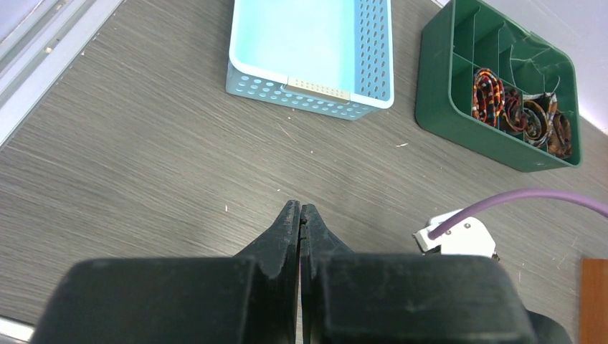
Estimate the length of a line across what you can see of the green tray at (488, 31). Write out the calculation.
Actual span ≈ 31.1 cm
Edges: (420, 51), (578, 120)
Span in pixels = √((578 - 420)² + (120 - 51)²) = 172 px
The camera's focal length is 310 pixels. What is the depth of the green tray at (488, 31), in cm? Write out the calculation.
Distance = focal length · actual span / span in pixels = 310 · 31.1 / 172 = 56.1 cm
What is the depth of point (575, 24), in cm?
57.6
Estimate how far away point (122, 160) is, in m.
0.336
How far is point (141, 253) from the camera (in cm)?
32.4
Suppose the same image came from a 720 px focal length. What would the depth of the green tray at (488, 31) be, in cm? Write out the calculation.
Distance = focal length · actual span / span in pixels = 720 · 31.1 / 172 = 130.2 cm
